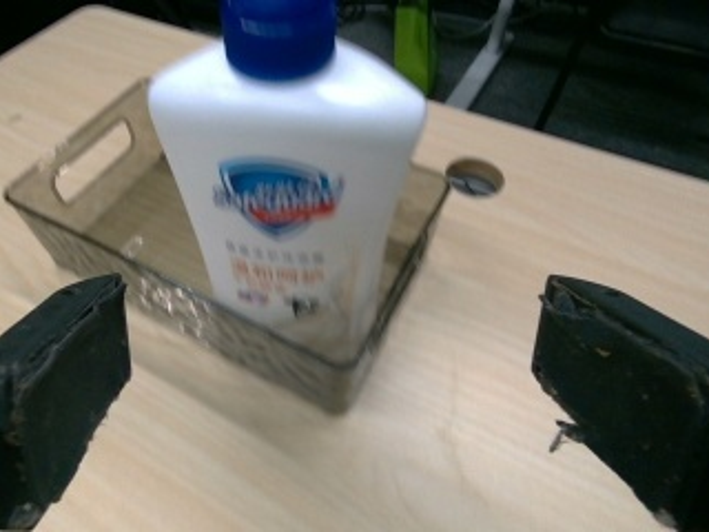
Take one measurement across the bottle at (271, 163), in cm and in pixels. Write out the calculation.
Real size ≈ 9.6 cm
Edge pixels: (160, 136), (397, 195)
Size in pixels = sqrt((397 - 160)^2 + (195 - 136)^2) = 244 px
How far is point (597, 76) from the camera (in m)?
1.55
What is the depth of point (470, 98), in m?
1.47
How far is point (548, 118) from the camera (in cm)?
142.9
